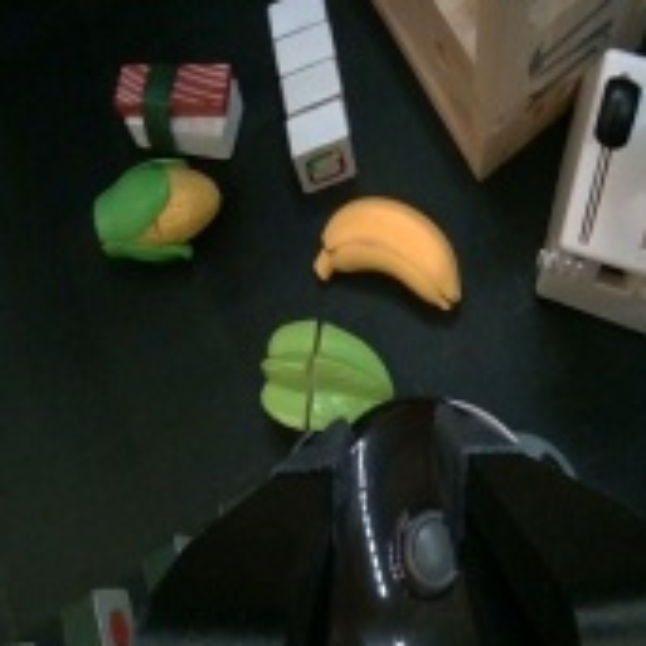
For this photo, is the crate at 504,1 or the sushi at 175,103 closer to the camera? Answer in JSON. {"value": "crate"}
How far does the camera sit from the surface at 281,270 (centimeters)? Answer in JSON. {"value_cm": 38.9}
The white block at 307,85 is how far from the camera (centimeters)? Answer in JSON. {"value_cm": 38.4}
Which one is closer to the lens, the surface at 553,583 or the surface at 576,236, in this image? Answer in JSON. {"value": "surface at 553,583"}
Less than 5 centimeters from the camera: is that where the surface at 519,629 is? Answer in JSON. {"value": false}
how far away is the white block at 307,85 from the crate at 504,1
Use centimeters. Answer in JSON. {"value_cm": 14.9}
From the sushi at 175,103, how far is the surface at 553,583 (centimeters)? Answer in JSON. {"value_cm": 35.5}
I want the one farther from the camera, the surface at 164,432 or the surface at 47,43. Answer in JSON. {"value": "surface at 47,43"}
